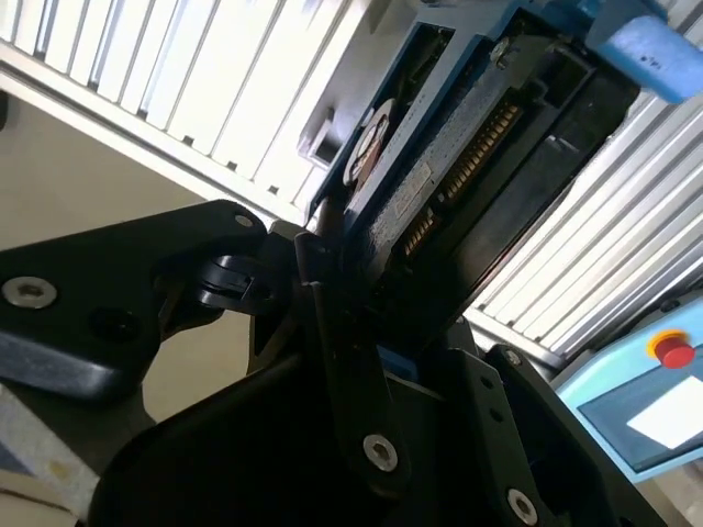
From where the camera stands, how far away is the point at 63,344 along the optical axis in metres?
0.062

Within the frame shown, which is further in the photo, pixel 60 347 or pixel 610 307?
pixel 610 307

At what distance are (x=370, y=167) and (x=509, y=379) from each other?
8.7cm

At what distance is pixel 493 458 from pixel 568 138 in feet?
0.215

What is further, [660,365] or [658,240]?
[660,365]

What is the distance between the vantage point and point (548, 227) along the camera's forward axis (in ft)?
1.296

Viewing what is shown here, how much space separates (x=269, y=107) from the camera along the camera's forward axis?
35.0 centimetres

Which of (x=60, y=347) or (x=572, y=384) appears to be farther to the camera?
(x=572, y=384)

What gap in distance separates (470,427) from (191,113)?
348 mm

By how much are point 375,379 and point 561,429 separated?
0.160ft

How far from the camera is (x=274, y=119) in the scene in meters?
0.355

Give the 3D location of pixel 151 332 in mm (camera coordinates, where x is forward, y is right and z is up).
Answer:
(71, -32, -12)

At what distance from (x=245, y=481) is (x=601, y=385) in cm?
47.7

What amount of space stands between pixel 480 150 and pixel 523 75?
0.058ft

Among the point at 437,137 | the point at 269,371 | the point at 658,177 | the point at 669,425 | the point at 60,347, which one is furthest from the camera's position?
the point at 669,425

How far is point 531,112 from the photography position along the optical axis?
0.093 meters

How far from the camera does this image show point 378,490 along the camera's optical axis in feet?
0.197

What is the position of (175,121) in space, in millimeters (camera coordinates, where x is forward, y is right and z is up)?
(359, -145, 116)

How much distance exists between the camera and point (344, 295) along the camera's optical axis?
101 millimetres

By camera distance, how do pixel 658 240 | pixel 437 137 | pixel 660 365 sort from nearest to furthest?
pixel 437 137 < pixel 658 240 < pixel 660 365

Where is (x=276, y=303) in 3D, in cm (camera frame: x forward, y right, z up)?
(11.3, -1.9, -1.1)

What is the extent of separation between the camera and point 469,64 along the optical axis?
0.116 meters

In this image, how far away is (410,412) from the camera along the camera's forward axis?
89mm
